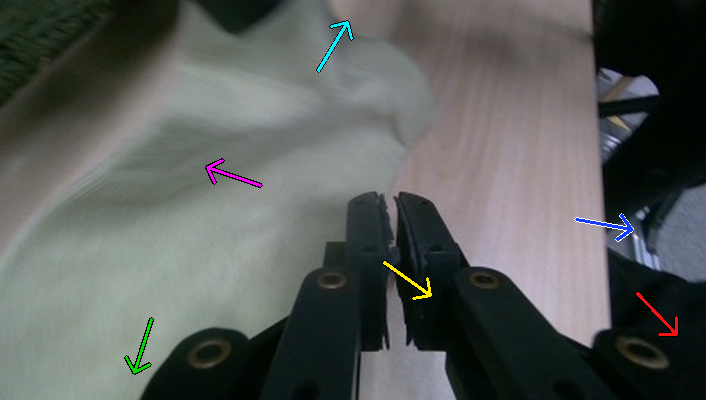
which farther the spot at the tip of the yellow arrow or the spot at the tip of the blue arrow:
The spot at the tip of the blue arrow
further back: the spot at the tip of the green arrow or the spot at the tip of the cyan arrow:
The spot at the tip of the cyan arrow
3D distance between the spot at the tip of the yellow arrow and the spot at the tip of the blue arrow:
126 centimetres
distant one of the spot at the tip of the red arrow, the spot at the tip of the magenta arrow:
The spot at the tip of the red arrow
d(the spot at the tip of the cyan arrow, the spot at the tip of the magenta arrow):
9 centimetres
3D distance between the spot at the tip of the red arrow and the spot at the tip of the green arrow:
23 centimetres
